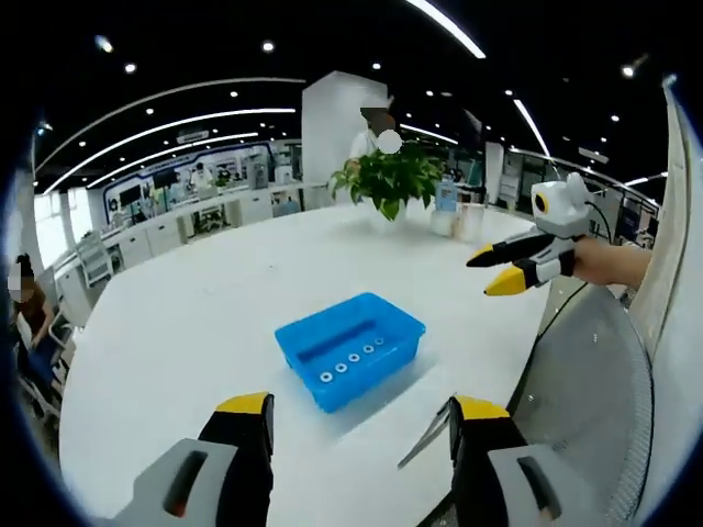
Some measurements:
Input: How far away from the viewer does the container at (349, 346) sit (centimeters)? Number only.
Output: 33.3
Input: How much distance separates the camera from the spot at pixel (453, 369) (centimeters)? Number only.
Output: 29.3
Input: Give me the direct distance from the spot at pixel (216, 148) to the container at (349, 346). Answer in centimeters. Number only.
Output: 594.6
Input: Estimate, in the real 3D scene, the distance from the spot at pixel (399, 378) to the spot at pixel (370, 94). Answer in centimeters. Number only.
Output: 335.8
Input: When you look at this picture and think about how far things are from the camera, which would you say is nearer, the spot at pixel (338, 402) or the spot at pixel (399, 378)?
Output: spot at pixel (338, 402)
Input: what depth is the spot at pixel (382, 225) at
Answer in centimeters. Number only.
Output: 83.0
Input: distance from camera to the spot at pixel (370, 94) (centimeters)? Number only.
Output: 235.0
